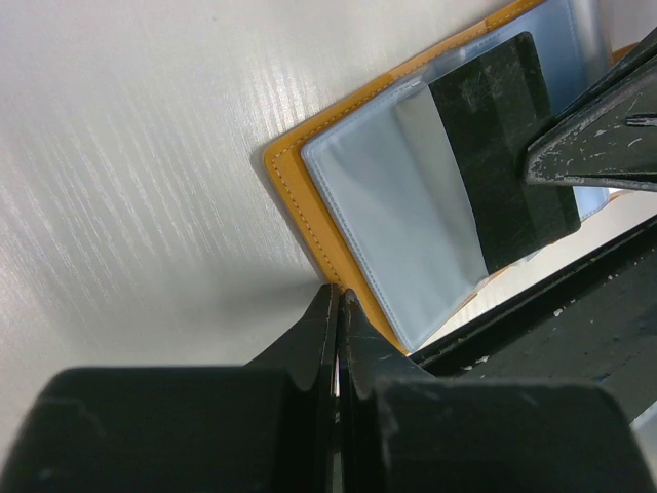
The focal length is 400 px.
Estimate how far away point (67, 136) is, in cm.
10.7
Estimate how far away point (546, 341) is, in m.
0.216
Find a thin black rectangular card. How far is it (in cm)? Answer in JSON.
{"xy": [494, 100], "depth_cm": 14.6}
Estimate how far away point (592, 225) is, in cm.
21.6
